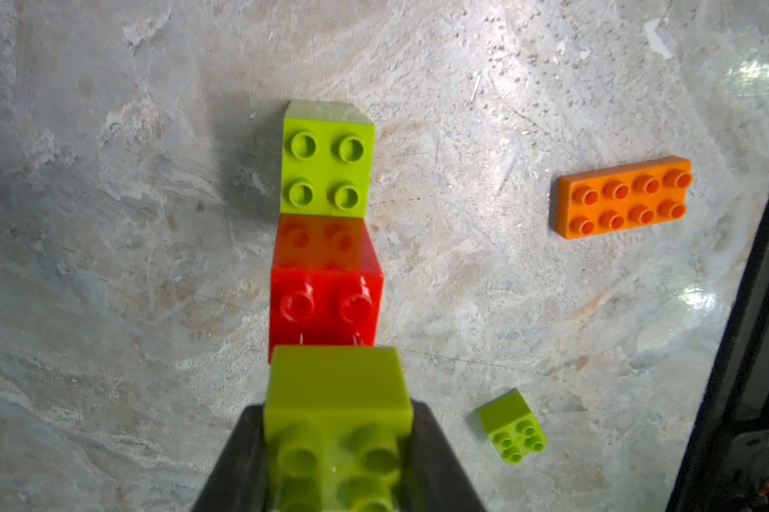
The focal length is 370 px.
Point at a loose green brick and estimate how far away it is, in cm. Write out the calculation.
Position in the image: (513, 426)
Endpoints: (496, 398), (526, 455)
Size in pixels = sqrt((526 - 496)^2 + (455 - 398)^2) = 64 px
Actual size ≈ 4.3 cm
Depth = focal length * actual size / size in pixels = 370 * 4.3 / 64 = 24.9 cm
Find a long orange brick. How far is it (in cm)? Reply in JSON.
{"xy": [624, 197], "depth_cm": 19.5}
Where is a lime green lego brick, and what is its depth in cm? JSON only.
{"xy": [339, 406], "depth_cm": 7.8}
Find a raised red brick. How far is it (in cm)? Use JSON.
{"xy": [324, 302], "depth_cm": 11.3}
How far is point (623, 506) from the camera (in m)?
0.319
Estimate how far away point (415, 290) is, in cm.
22.2
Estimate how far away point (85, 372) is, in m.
0.228
